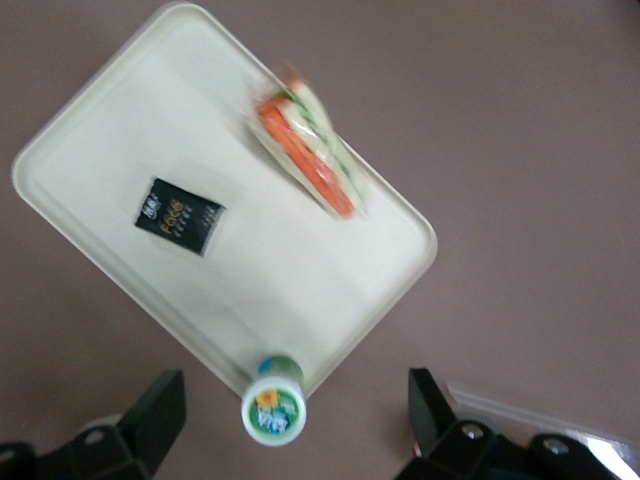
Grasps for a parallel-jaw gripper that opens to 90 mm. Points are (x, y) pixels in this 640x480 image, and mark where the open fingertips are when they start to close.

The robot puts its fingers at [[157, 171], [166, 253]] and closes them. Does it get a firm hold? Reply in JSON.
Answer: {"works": true}

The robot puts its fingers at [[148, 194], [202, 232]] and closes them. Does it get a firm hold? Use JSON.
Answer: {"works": false, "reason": "finger_hits_object"}

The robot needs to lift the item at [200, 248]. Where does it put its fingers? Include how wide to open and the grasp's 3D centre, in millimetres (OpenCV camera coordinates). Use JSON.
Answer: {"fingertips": [[168, 250], [198, 184]], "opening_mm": 75, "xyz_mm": [-144, -24, 393]}

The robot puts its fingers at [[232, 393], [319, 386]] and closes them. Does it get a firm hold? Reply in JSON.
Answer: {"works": true}

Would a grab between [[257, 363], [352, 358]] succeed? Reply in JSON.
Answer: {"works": false, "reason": "slips"}

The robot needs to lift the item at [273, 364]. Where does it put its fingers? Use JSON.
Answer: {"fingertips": [[235, 394], [316, 404]]}

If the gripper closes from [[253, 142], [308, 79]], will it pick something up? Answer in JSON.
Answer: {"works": true}

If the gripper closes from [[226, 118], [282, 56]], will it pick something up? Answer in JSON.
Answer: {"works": false, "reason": "misses"}

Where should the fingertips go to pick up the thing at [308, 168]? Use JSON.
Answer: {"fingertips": [[282, 173], [339, 116]]}

